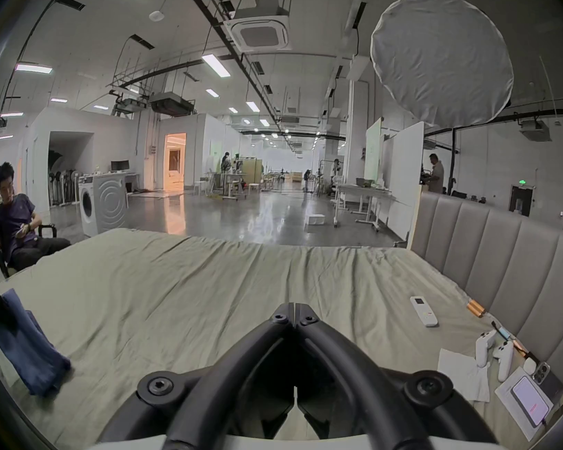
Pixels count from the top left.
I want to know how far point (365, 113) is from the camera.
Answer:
around 501.9 centimetres
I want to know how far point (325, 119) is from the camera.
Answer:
around 694.9 centimetres
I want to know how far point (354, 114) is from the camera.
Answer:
around 507.9 centimetres
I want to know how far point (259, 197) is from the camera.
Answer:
around 603.0 centimetres
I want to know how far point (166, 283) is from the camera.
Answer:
around 59.1 centimetres
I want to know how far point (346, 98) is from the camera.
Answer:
around 580.1 centimetres
